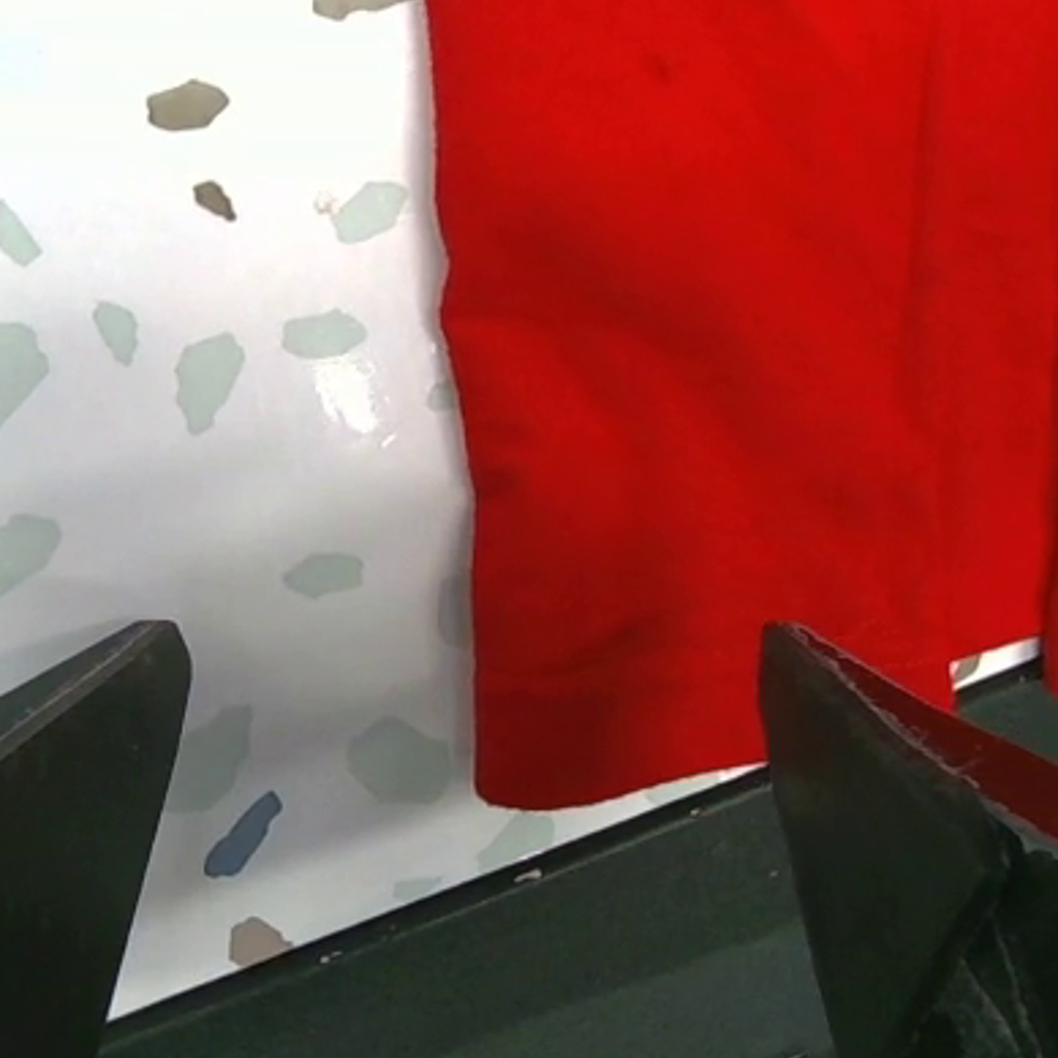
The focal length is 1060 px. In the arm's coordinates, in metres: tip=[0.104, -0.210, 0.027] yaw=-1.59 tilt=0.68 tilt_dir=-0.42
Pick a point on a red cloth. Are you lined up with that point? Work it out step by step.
Red cloth: pixel (760, 61)
Spot straight below the gripper: (434, 601)
Gap right in the picture ≈ 0.050 m
Gap up in the picture ≈ 0.082 m
Picture right, in the arm's axes = (cos(yaw), sin(yaw)) = (cos(-1.59), sin(-1.59)) = (-0.019, -1.000)
Picture up, in the arm's axes = (-sin(yaw), cos(yaw)) = (1.000, -0.019)
Move = gap right × picture right + gap up × picture up = 0.050 × (-0.019, -1.000) + 0.082 × (1.000, -0.019) = (0.081, -0.052) m
Target = tip + move = (0.104, -0.210) + (0.081, -0.052) = (0.185, -0.262) m
Length of the move = √(0.081² + (-0.052)²) = 0.096 m
Lined up (within 0.02 m)? 0.096 ≥ 0.02, so no
